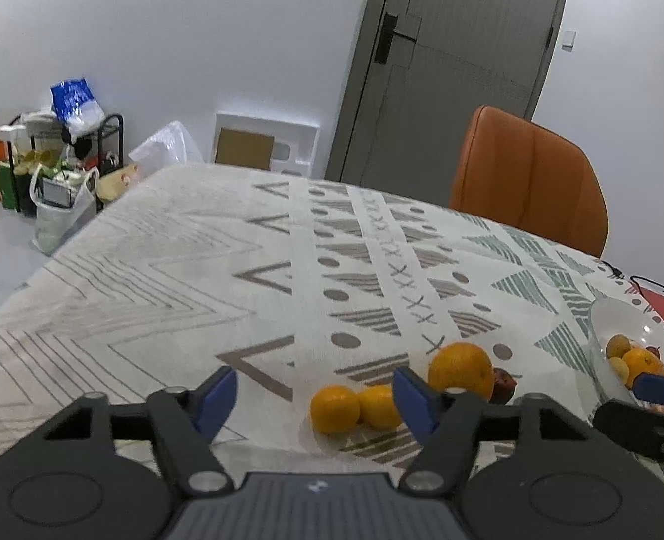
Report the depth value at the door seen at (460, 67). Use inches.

About 54.8 in from the camera.

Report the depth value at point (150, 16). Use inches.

About 47.3 in from the camera.

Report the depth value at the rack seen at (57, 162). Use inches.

About 49.4 in from the camera.

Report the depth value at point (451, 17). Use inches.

About 49.8 in from the camera.

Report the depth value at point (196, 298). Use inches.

About 9.0 in from the camera.

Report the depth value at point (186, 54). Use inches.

About 52.1 in from the camera.

